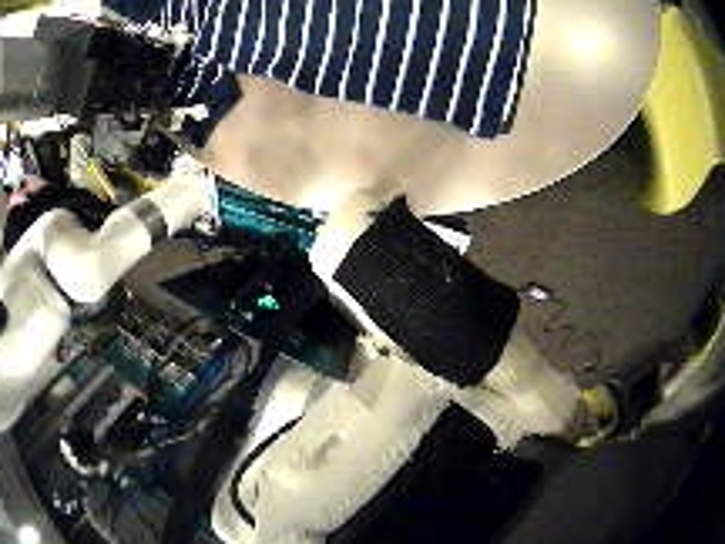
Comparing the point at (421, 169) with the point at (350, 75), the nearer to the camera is the point at (350, 75).
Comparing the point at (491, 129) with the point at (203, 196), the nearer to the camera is the point at (491, 129).
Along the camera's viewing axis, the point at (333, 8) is 17.2 cm out.
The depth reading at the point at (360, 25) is 18.2 cm.
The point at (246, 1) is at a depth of 16.4 cm.
